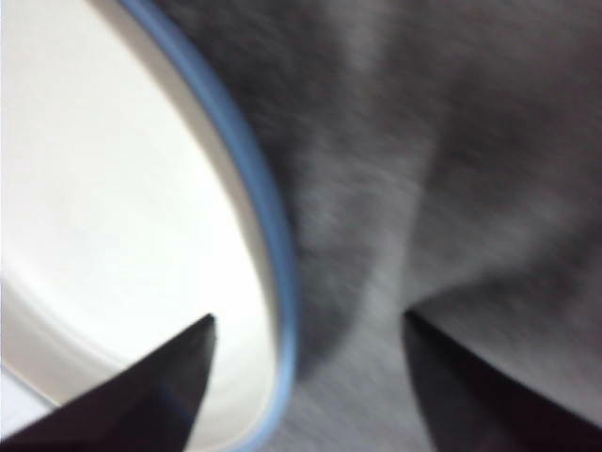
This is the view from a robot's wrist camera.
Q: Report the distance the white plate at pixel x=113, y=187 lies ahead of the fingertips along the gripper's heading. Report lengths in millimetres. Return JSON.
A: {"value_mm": 34}
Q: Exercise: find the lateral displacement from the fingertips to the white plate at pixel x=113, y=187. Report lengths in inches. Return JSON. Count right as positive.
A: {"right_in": -2.6}
